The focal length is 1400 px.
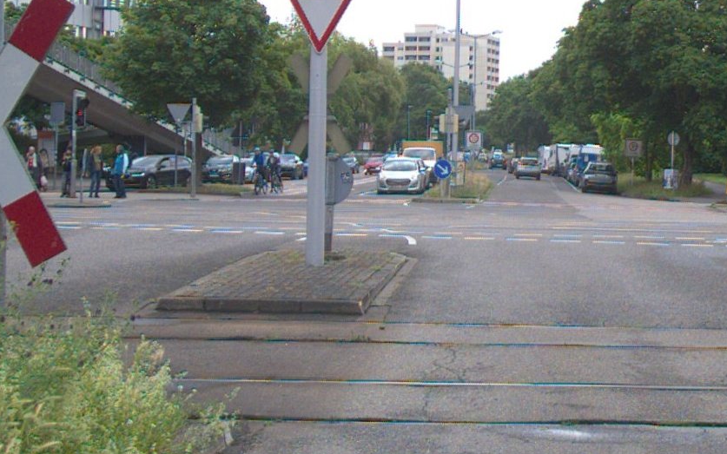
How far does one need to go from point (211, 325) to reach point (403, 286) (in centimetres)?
337

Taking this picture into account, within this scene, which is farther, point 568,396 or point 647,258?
point 647,258

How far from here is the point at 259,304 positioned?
544 inches

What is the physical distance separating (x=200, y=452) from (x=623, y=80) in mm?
67125

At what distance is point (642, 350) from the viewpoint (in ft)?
37.5

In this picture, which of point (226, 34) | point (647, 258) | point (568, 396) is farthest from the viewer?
point (226, 34)

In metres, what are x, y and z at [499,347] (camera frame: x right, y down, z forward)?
(1.11, 0.93, 11.39)

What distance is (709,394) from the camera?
30.4 ft

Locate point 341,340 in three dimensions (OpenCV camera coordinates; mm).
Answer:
(-175, 899, 11763)

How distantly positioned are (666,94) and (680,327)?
57949 mm

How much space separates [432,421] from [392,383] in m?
1.36

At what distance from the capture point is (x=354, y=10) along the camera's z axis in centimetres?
1735

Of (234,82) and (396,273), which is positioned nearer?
(396,273)

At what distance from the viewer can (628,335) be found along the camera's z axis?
12.4m

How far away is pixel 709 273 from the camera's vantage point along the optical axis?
17.0 metres

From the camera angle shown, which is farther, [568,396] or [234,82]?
[234,82]

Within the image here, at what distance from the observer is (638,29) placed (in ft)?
209

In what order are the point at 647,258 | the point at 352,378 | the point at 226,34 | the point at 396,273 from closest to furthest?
1. the point at 352,378
2. the point at 396,273
3. the point at 647,258
4. the point at 226,34

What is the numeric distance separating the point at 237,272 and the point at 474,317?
3784 mm

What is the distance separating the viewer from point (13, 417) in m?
5.18

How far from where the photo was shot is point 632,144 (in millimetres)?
75652

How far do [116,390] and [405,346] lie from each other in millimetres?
4569

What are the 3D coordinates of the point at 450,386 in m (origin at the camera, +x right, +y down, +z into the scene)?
(0.59, 1.03, 9.56)
